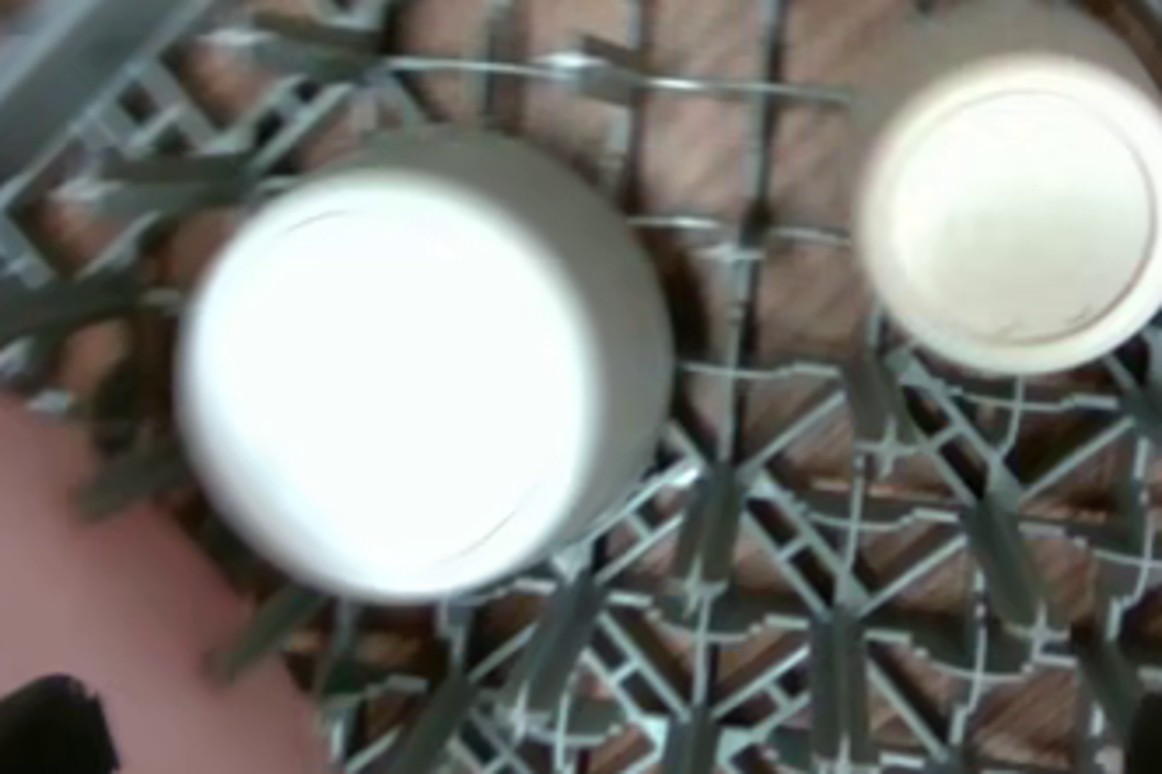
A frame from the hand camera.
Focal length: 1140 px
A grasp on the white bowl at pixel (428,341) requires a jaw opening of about 11.6 cm.
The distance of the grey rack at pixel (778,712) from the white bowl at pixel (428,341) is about 16.4 cm.
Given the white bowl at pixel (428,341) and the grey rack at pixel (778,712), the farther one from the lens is the grey rack.
